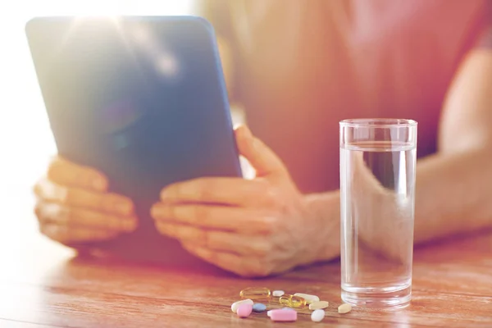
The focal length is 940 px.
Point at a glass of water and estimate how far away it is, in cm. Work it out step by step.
Pixel: (377, 211)
Opposite edges: (375, 306), (379, 119)
Apparent size = sqrt((379 - 375)^2 + (306 - 119)^2) = 187 px
True size: about 14.7 cm
Distance from the camera = focal length * true size / apparent size = 940 * 14.7 / 187 = 73.9 cm
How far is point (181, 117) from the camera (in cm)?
80.9
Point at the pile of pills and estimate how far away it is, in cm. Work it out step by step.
Pixel: (284, 301)
Opposite edges: (234, 302), (351, 309)
Apparent size = sqrt((351 - 234)^2 + (309 - 302)^2) = 117 px
True size: about 9.3 cm
Distance from the camera = focal length * true size / apparent size = 940 * 9.3 / 117 = 74.7 cm
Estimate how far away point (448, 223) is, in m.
0.956
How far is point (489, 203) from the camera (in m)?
1.014
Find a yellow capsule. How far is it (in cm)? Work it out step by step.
Pixel: (255, 293)
Opposite edges: (239, 293), (270, 293)
Apparent size = 270 - 239 = 31 px
True size: about 2.5 cm
Distance from the camera = focal length * true size / apparent size = 940 * 2.5 / 31 = 75.8 cm
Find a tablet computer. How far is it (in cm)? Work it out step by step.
Pixel: (137, 107)
Opposite edges: (83, 16), (184, 256)
Apparent size = sqrt((184 - 83)^2 + (256 - 16)^2) = 260 px
True size: about 22.8 cm
Distance from the camera = focal length * true size / apparent size = 940 * 22.8 / 260 = 82.4 cm
